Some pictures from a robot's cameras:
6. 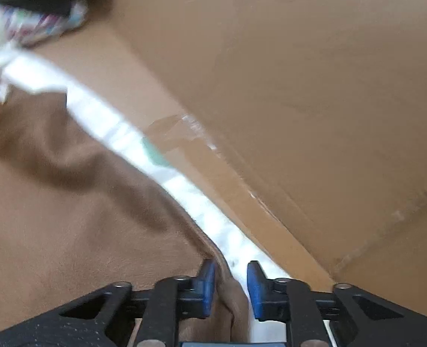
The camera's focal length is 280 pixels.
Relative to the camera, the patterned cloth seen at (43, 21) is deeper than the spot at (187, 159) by 9.4 centimeters.
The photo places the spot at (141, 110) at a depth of 28.7 centimeters.
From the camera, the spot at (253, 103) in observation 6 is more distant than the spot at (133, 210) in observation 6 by 3.0 centimeters.
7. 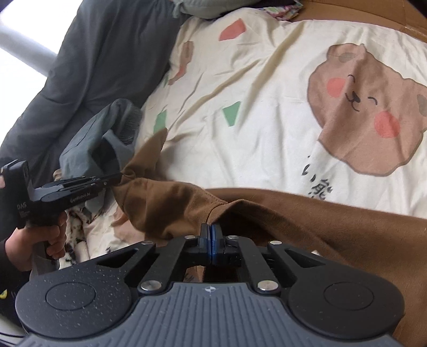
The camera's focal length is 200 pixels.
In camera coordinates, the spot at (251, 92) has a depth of 30.1 centimeters.
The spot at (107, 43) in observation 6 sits 37.6 centimeters from the camera.
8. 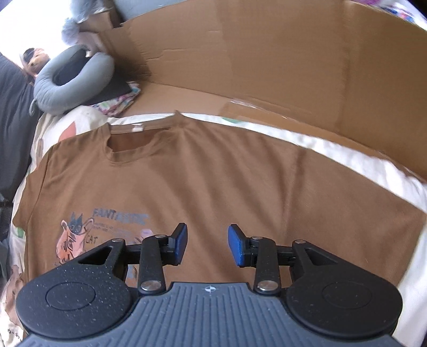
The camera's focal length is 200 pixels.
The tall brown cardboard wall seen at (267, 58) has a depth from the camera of 27.0 centimeters.
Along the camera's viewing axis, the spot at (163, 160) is 29.2 centimeters out.
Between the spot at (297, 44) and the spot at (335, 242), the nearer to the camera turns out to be the spot at (335, 242).
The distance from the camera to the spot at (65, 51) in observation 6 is 34.7 centimeters.
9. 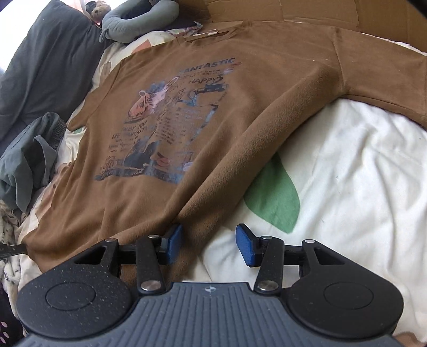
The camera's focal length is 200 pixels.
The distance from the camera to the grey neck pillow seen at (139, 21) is 43.6 centimeters.
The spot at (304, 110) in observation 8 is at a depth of 29.8 centimeters.
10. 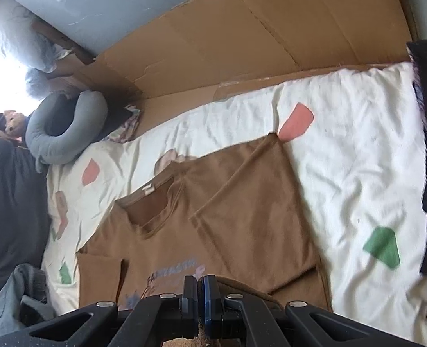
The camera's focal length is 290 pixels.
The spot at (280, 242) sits 36.7 centimeters from the camera.
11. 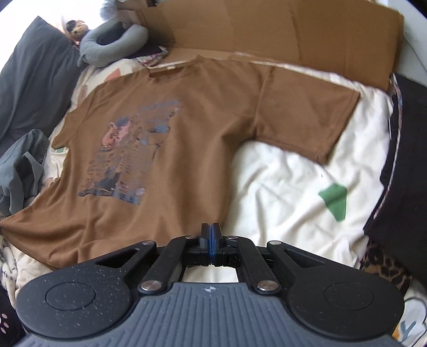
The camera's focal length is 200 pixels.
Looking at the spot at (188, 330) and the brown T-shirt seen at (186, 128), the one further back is the brown T-shirt seen at (186, 128).
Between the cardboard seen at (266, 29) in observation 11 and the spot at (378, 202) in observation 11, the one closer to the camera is the spot at (378, 202) in observation 11.
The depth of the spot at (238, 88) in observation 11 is 36.7 centimeters.
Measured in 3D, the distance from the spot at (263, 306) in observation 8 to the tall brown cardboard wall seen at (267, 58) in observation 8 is 33.3 centimeters.
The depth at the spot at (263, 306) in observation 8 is 4.8 centimeters.
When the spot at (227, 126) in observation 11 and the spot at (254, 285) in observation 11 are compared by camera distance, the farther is the spot at (227, 126) in observation 11.
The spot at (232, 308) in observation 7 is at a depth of 4.7 centimeters.
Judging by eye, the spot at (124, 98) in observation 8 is 47.1 centimeters from the camera.
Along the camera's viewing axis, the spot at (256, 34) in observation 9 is 30.5 centimeters out.
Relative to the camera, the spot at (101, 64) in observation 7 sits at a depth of 48.3 centimeters.
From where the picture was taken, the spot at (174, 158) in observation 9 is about 22.4 centimeters away.
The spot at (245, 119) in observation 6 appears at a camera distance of 22.2 centimeters.
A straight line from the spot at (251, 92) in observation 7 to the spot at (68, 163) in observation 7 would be 49.0 centimeters long.
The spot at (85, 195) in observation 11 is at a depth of 35.4 centimeters.
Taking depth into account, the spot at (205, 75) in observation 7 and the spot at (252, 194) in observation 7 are 32.7 centimeters apart.
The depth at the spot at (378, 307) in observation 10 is 25.4 centimeters.
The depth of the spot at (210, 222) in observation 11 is 25.9 centimeters.
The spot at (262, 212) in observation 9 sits 16.3 centimeters from the camera.
